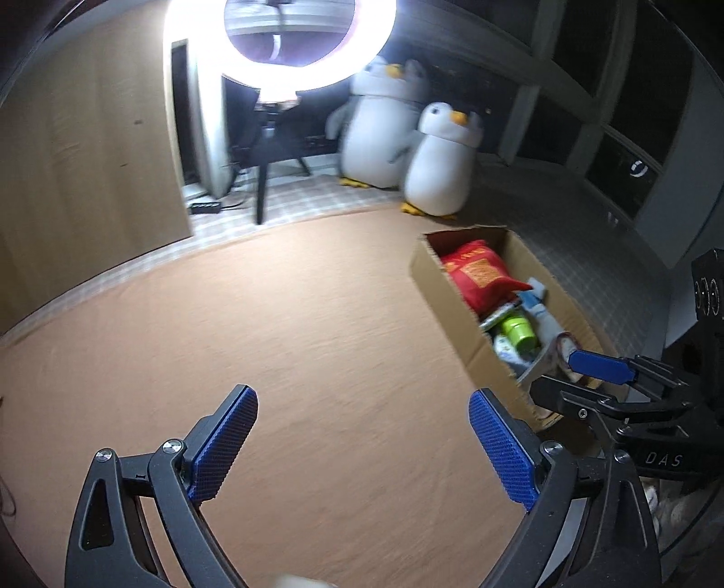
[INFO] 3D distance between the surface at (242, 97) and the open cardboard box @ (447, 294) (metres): 0.463
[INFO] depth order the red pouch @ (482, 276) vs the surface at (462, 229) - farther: surface at (462, 229)
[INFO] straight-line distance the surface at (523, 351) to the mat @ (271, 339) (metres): 0.274
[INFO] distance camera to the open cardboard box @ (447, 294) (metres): 0.294
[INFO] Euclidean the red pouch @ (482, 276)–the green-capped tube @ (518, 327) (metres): 0.070
